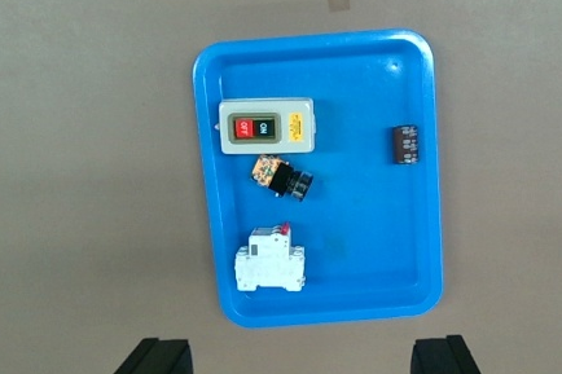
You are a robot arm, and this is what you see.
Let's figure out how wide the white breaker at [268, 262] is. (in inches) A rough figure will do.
3 in
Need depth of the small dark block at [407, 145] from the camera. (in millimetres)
560 mm
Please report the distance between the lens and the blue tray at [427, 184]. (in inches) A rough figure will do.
22 in
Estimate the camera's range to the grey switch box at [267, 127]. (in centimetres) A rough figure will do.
52 cm
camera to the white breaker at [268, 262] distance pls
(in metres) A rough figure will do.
0.57 m
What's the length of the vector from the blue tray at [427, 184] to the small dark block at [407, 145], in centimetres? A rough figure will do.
5 cm
